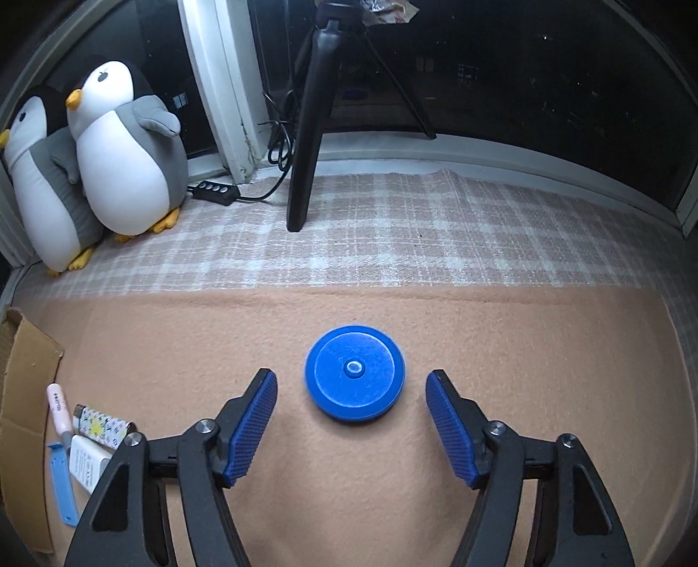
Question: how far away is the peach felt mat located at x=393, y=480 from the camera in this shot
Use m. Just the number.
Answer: 0.109

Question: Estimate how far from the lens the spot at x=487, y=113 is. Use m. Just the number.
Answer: 0.226

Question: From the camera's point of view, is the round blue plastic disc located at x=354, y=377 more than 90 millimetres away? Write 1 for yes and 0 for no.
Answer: 1

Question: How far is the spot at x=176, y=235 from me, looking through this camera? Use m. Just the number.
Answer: 0.222

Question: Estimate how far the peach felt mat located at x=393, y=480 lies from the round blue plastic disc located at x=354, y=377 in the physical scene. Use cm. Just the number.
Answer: 5.6

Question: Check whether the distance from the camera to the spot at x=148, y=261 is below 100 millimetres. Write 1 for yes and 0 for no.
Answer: 0

